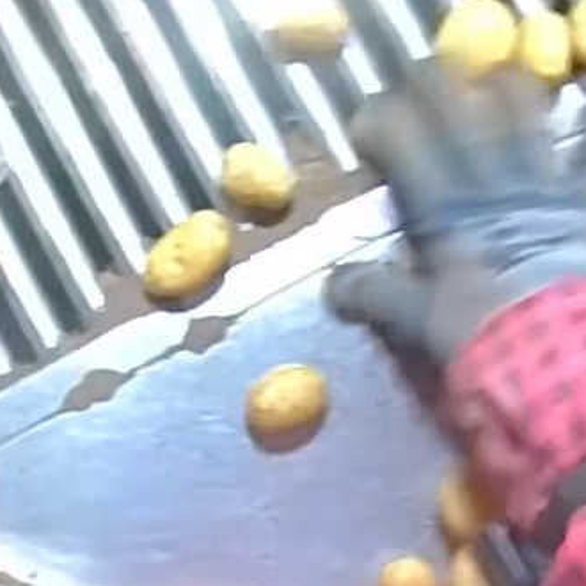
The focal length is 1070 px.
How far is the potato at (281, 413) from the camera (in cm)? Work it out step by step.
Endpoints: (285, 364), (285, 452)
True span ≈ 4.6 cm
Span in the image = 452 - 364 = 88 px
Distance = focal length × true span / span in the image = 1070 × 4.6 / 88 = 55.9 cm
